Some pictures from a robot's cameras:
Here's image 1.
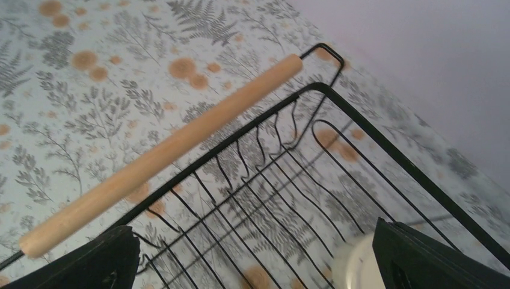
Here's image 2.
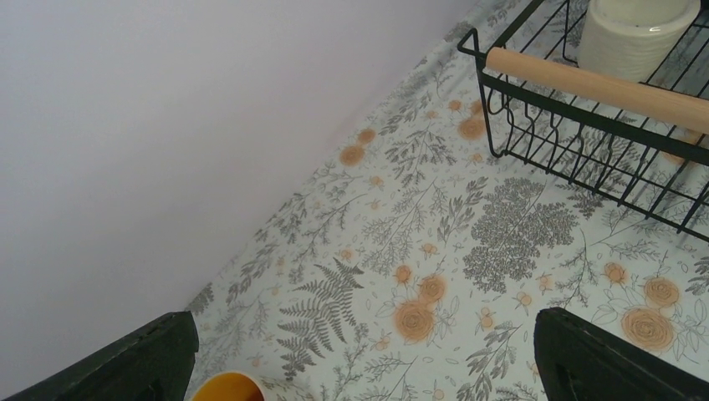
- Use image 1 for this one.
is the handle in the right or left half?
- Left.
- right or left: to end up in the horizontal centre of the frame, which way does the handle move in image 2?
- Left.
